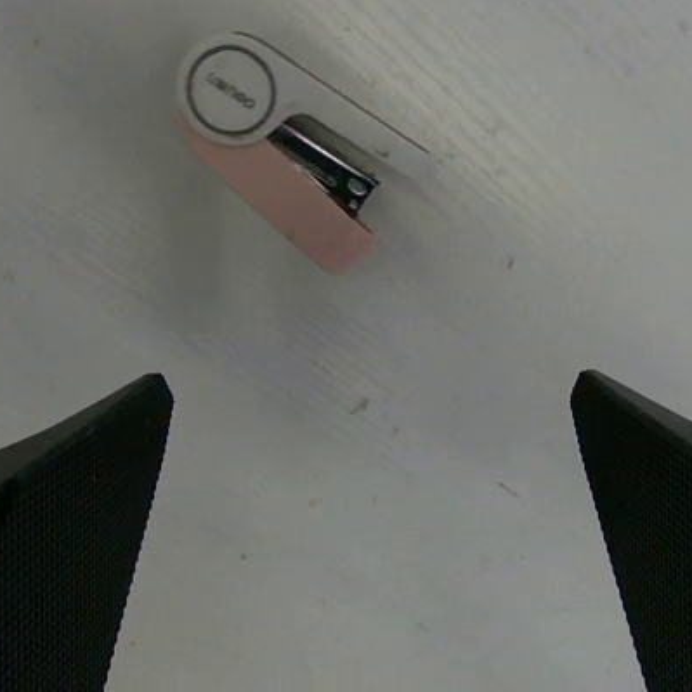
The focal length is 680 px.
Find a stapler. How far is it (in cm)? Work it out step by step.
Location: (287, 146)
Endpoints: (184, 62), (365, 202)
Span in pixels = √((365 - 184)² + (202 - 62)²) = 229 px
Real span ≈ 5.5 cm
Depth = focal length × real span / span in pixels = 680 × 5.5 / 229 = 16.3 cm
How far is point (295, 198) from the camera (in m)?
0.17
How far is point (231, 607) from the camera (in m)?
0.24
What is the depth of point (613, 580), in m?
0.26
